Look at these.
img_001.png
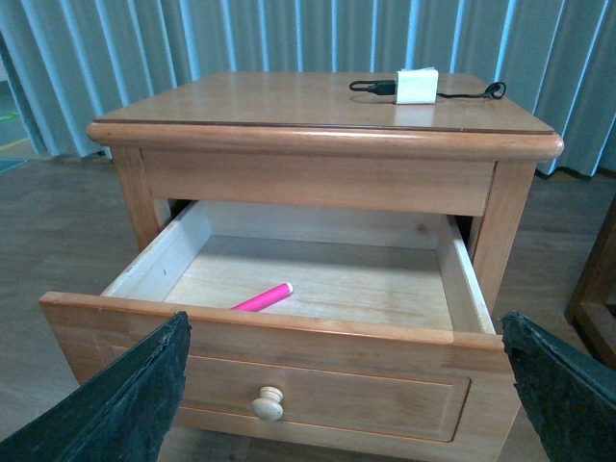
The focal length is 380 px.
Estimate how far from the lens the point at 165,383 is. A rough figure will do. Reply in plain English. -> The point at 165,383 has a depth from the camera of 9 cm.
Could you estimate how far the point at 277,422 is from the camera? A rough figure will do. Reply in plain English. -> From where the picture was taken, the point at 277,422 is about 33 cm away.
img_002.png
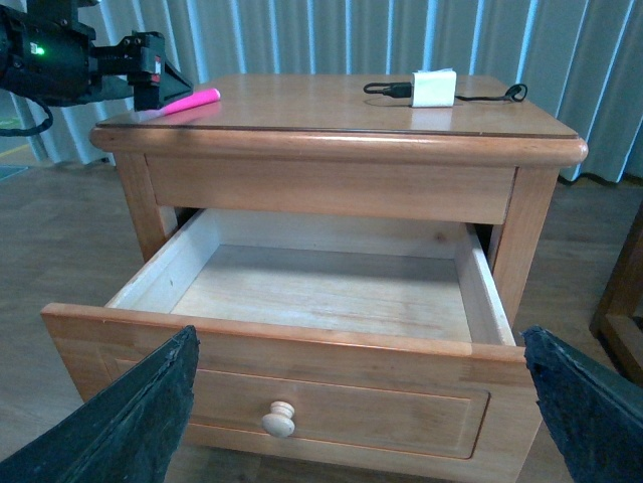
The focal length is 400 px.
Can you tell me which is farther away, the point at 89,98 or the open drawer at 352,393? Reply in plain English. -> Of the point at 89,98 and the open drawer at 352,393, the more remote from the camera is the point at 89,98.
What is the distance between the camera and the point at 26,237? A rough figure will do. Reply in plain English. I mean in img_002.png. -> The image puts the point at 26,237 at a depth of 129 cm.
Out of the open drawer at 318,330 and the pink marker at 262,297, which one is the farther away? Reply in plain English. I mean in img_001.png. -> Measured from the camera, the farther of the open drawer at 318,330 and the pink marker at 262,297 is the pink marker.
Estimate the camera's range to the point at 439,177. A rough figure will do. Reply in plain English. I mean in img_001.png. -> The camera sees the point at 439,177 at a depth of 38 cm.
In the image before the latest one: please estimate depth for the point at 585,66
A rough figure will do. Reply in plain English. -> The camera sees the point at 585,66 at a depth of 140 cm.
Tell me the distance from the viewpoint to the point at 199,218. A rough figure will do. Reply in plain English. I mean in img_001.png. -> Seen from the camera, the point at 199,218 lies at a depth of 54 cm.
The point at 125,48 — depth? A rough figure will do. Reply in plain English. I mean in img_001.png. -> Seen from the camera, the point at 125,48 lies at a depth of 162 cm.
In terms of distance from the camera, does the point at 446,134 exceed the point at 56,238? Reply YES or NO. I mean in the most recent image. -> NO
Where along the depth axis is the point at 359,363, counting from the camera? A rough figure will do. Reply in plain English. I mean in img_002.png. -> The range from the camera to the point at 359,363 is 27 cm.
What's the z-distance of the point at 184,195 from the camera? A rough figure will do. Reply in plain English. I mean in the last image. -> The point at 184,195 has a depth from the camera of 44 cm.
